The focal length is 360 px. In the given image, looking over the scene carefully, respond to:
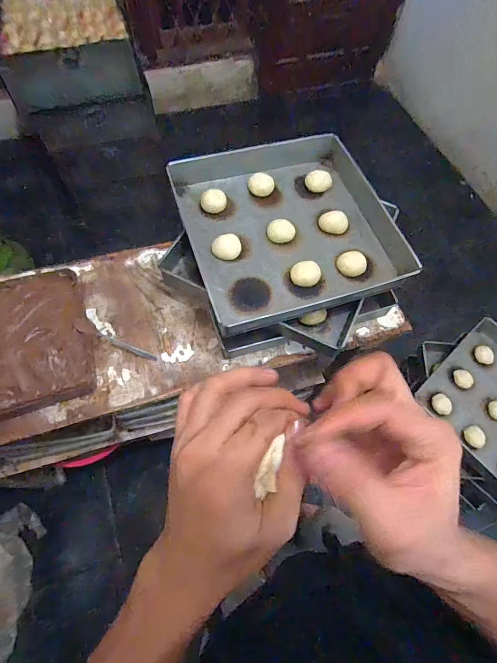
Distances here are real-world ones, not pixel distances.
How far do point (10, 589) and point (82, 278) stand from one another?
1.137 metres

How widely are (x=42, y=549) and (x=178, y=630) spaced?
141.6cm

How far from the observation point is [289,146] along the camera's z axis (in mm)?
907

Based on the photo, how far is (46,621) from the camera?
1.225 m

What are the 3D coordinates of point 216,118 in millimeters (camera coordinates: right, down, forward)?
(-178, -1176, 1959)

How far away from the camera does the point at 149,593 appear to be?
0.762 feet

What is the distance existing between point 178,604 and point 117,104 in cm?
179.4

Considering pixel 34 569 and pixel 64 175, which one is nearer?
pixel 34 569

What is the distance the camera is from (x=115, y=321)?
2.649ft

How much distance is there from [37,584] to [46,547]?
0.112 meters

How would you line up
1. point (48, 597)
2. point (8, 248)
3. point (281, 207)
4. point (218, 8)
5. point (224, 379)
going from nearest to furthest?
1. point (224, 379)
2. point (281, 207)
3. point (48, 597)
4. point (8, 248)
5. point (218, 8)

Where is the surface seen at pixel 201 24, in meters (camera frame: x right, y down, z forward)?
(-0.267, -1.745, 2.018)

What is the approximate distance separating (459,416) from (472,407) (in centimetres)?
5.4

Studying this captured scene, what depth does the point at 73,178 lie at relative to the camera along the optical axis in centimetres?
165.1

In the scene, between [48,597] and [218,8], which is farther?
[218,8]

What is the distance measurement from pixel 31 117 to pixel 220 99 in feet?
4.222

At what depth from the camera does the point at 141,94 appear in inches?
59.78

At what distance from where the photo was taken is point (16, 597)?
1203mm

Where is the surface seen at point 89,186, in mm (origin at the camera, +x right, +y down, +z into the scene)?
(-758, -693, 1697)

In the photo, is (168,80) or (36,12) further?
(168,80)

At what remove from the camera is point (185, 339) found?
80.2 cm

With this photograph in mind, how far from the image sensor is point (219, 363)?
2.577ft

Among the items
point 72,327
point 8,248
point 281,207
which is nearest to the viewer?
point 72,327
